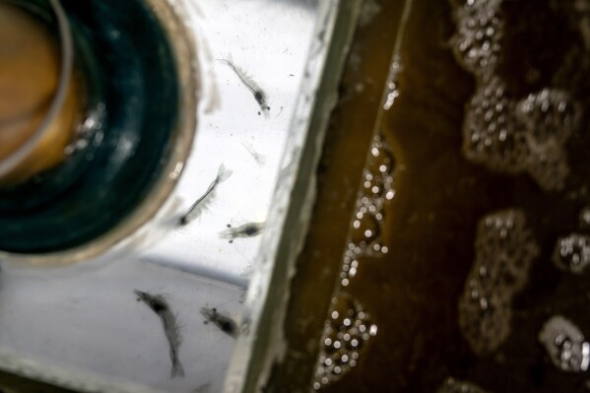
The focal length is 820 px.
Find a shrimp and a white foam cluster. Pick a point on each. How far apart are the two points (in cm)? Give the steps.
Shrimp: at (166, 325), depth ≈ 23.4 cm
White foam cluster: at (495, 279), depth ≈ 22.0 cm
Offset in the image plane ≈ 9.2 cm
Depth offset = 23.4 - 22.0 = 1.4 cm
Straight-line distance = √(offset in the image plane² + depth offset²) = √(9.2² + 1.4²) = 9.3 cm
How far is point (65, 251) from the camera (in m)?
0.230
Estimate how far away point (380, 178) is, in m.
0.214
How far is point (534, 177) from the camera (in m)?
0.220
